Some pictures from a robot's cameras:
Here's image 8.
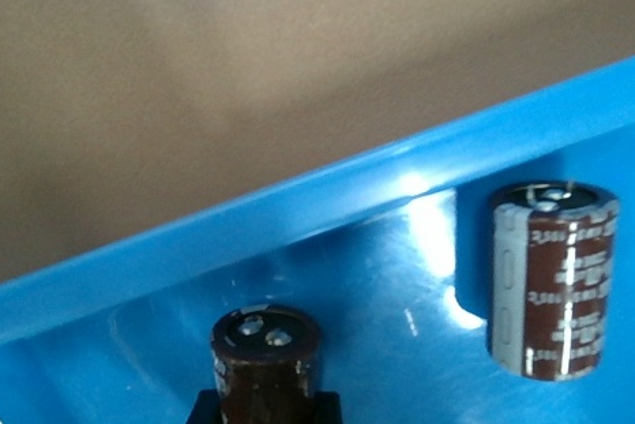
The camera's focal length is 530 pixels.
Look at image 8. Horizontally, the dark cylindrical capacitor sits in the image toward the right.
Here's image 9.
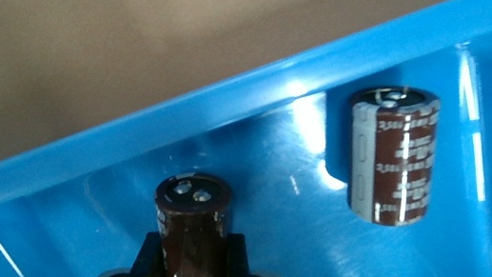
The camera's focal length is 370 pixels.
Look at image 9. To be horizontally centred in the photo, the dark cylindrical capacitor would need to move left.
